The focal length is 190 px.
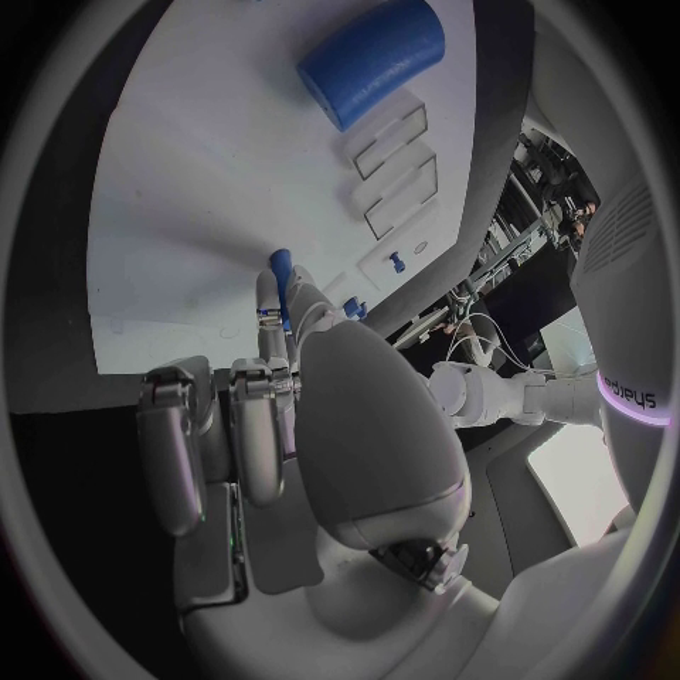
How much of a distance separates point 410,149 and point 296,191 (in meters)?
0.083

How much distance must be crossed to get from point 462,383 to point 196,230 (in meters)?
0.369

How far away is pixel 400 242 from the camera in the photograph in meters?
0.211

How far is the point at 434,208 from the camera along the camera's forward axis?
0.185m

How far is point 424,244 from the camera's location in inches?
9.33

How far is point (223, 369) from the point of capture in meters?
0.258

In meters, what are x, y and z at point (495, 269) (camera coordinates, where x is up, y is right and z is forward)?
(0.382, 1.090, 0.995)

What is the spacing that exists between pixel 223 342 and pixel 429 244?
0.298m

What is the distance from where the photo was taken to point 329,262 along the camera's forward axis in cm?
18.5

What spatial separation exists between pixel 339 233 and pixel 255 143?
96 mm

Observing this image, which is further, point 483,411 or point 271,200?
point 483,411

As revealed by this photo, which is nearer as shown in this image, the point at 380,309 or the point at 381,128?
the point at 381,128

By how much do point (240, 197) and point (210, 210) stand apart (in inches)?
0.70

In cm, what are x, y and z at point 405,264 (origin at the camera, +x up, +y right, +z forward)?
(9.1, 10.6, 26.5)

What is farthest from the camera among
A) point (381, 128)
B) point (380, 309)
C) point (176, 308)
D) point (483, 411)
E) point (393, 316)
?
point (393, 316)

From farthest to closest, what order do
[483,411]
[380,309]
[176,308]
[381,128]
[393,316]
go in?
[393,316] > [380,309] > [483,411] > [176,308] > [381,128]

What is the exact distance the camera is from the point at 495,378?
299 mm

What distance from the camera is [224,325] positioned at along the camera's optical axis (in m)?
0.171

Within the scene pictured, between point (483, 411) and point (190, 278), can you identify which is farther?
point (483, 411)

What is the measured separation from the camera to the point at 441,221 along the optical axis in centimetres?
21.4

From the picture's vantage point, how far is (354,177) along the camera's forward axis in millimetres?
118

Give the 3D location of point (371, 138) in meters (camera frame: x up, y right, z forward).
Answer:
(0.101, 0.023, 0.093)

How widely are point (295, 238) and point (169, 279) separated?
94 mm
